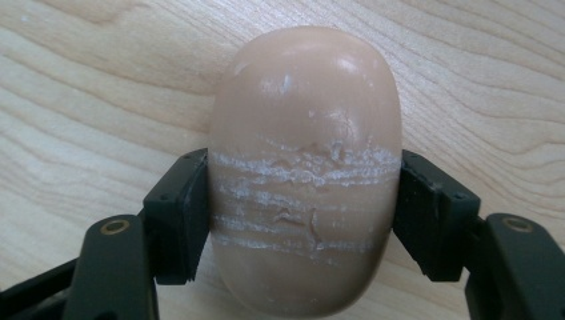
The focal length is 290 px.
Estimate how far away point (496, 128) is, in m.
0.104
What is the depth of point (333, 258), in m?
0.079
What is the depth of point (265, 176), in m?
0.074
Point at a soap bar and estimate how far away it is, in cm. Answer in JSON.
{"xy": [304, 150], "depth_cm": 7.2}
